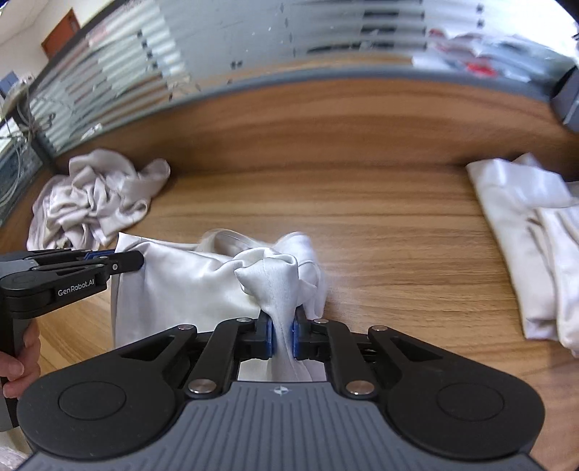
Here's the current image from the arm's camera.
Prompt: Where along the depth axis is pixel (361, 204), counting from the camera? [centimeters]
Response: 32.4 centimetres

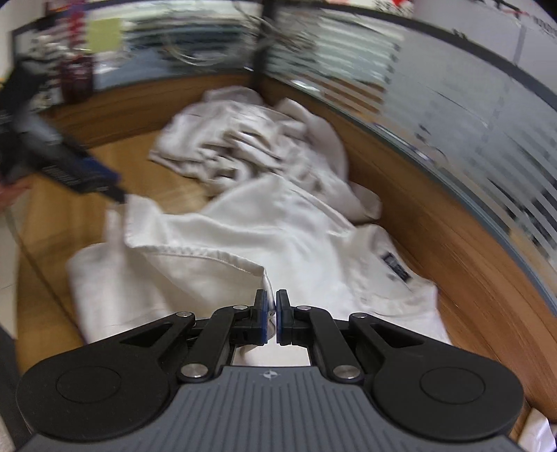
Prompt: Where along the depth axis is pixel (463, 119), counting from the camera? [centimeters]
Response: 26.1 centimetres

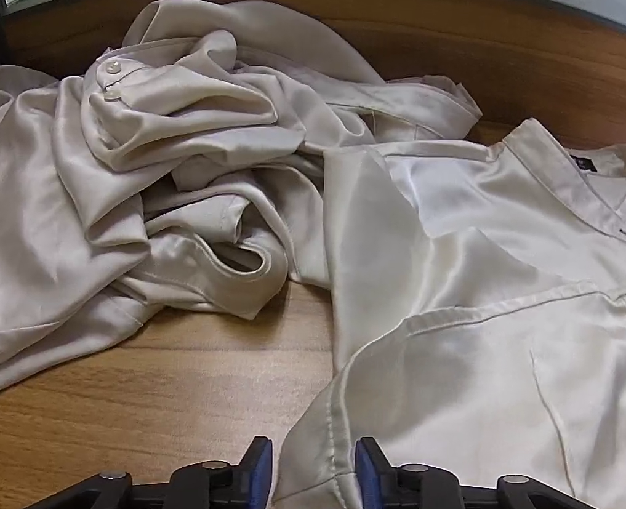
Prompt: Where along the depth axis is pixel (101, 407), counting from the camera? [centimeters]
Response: 21.4 centimetres

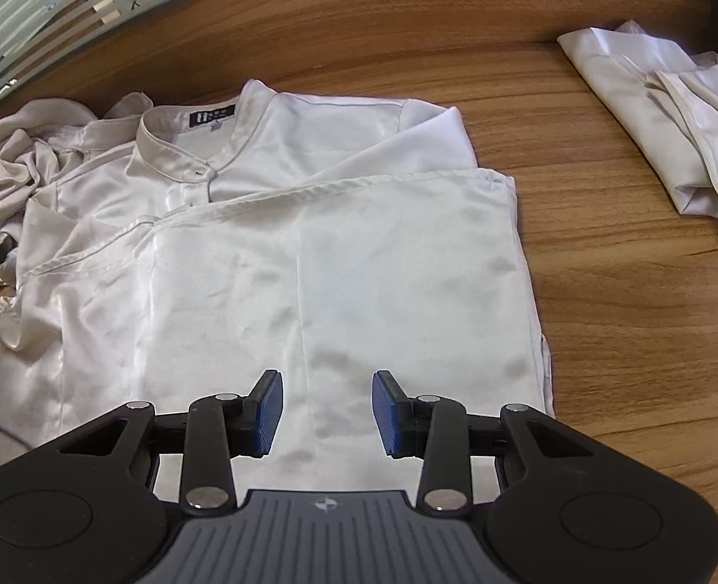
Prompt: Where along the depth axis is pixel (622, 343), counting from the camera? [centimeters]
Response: 23.0 centimetres

